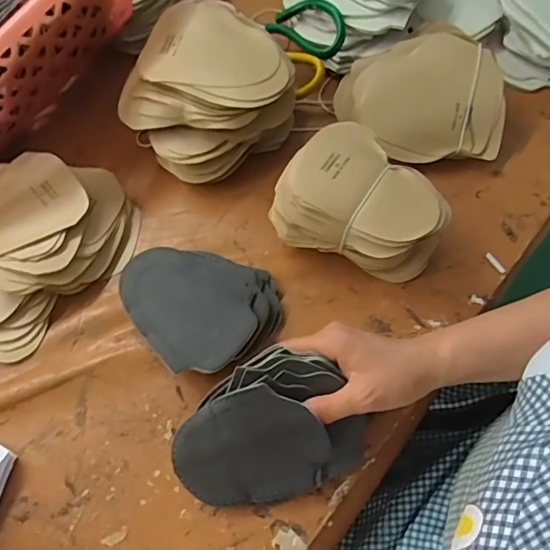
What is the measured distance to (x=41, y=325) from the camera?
1.525 feet

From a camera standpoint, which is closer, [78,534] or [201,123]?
[78,534]

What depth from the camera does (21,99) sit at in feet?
1.685

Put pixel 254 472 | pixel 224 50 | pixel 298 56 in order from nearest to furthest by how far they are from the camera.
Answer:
pixel 254 472
pixel 224 50
pixel 298 56

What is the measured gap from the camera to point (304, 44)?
1.884 ft

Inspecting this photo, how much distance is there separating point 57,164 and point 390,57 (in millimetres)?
348

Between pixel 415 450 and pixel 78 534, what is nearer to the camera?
pixel 78 534

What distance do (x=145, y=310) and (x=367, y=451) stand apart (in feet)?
0.744

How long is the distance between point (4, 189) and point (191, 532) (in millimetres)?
357

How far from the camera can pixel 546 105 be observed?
54.5 cm

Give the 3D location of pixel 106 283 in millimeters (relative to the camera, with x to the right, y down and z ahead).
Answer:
(-164, 9, 492)

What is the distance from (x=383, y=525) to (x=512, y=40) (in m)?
0.521

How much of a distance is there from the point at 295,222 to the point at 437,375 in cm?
17.5

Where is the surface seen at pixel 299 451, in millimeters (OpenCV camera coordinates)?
(19, 137, 375)

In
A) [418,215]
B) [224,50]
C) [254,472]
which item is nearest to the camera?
[254,472]

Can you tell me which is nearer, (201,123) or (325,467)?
(325,467)

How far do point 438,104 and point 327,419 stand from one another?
33.5 centimetres

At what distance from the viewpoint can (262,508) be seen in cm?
38.8

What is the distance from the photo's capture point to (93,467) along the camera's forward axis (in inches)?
16.12

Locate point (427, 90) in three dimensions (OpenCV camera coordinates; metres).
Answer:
(0.152, -0.181, 0.511)

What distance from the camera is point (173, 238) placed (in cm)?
50.9

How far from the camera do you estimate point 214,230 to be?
1.683 ft

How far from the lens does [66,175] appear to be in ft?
1.622
